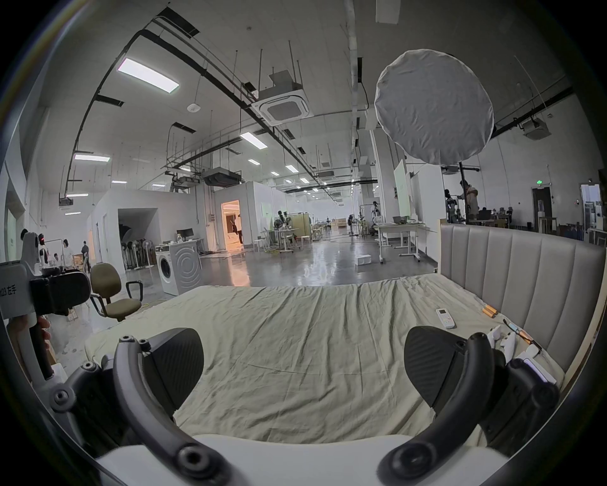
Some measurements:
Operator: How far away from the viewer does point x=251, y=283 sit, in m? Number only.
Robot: 3.105
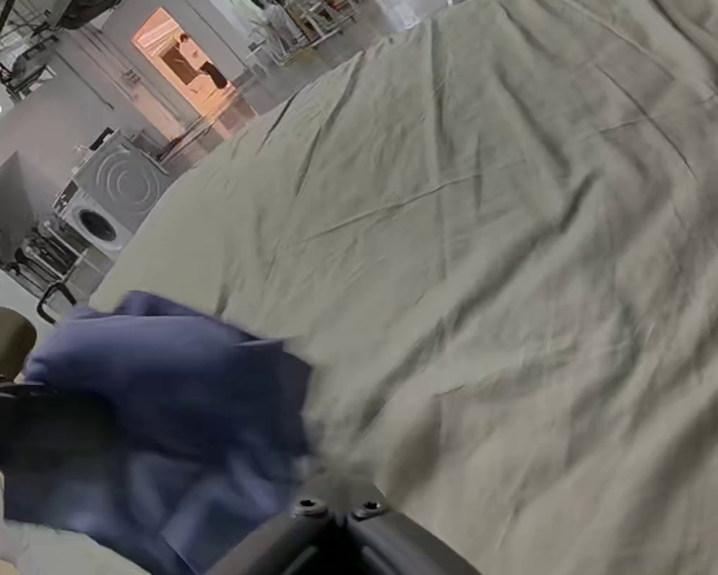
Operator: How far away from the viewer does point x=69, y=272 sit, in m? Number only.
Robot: 5.729
